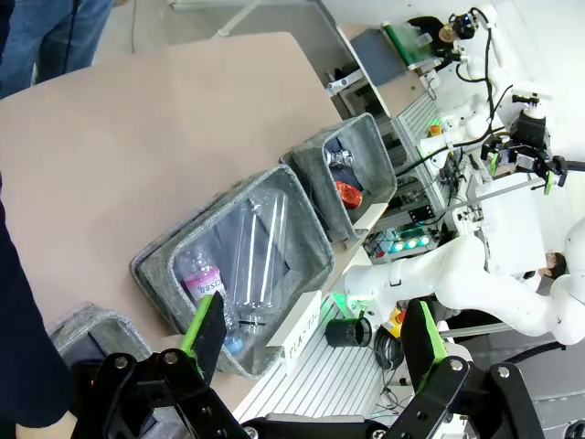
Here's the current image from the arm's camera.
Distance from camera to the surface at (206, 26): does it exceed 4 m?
no
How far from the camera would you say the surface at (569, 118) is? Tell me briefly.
1.98 m.
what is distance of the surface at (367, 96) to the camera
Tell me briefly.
Depth: 2.36 m.
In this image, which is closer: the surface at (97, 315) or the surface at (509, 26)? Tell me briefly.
That's the surface at (97, 315).
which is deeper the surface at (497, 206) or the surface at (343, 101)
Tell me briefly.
That's the surface at (343, 101).
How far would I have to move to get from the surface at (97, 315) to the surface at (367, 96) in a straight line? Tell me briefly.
About 2.46 m.
